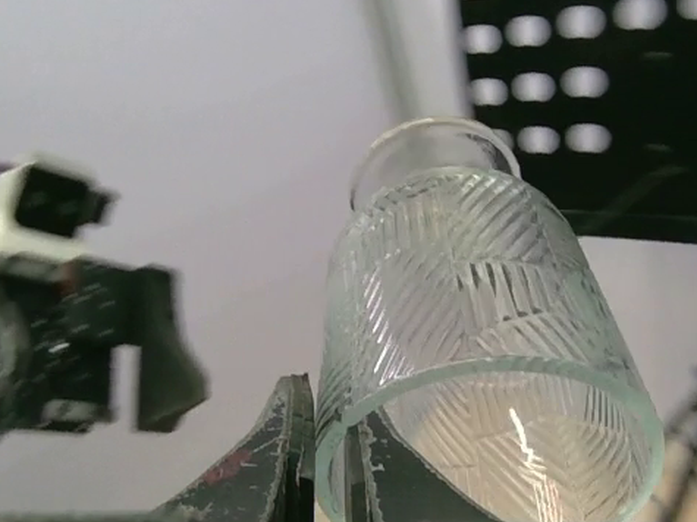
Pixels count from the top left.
### what depth is the surface at (641, 228) at
[metres] Format: JSON
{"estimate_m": 0.478}

### what depth is the surface at (289, 91) at
[metres] Format: JSON
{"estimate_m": 0.907}

### what depth is the surface at (210, 235) at
[metres] Format: JSON
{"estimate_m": 0.879}

### what depth is the surface at (276, 72) at
[metres] Format: JSON
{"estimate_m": 0.892}

### what depth is the surface at (633, 184) at
[metres] Format: JSON
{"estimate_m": 0.480}

